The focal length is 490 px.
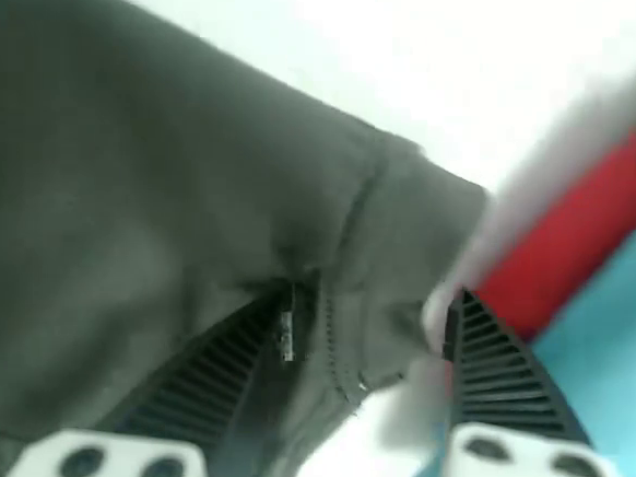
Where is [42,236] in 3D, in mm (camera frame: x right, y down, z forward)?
(-66, 0, 121)

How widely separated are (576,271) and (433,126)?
4.7cm

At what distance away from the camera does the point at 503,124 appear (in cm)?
11.8

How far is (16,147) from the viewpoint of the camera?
111mm

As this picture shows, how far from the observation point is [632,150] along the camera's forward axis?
0.365ft

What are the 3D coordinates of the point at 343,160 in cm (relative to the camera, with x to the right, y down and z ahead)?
(0.6, -1.8, 11.5)

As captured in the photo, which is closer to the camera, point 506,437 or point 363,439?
point 506,437

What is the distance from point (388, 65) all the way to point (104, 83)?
6.3 cm

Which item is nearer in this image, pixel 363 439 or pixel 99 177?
pixel 99 177

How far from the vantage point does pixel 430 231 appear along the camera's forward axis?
124mm

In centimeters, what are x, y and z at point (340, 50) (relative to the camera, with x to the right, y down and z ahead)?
(0.5, -4.3, 11.2)

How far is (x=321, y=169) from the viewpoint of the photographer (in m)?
0.116

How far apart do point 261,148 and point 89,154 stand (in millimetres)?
39

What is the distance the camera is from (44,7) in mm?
101

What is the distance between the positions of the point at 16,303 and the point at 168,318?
37 millimetres

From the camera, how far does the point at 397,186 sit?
0.118 meters

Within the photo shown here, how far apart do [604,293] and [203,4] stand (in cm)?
10.6

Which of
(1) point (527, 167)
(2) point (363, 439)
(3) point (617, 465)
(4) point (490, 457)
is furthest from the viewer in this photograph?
(2) point (363, 439)

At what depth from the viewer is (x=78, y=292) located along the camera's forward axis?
5.00 inches

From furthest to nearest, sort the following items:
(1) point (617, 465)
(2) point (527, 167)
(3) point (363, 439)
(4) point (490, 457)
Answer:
(3) point (363, 439) > (2) point (527, 167) > (1) point (617, 465) > (4) point (490, 457)

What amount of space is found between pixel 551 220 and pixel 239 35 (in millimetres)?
86

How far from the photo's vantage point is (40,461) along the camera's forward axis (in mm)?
72
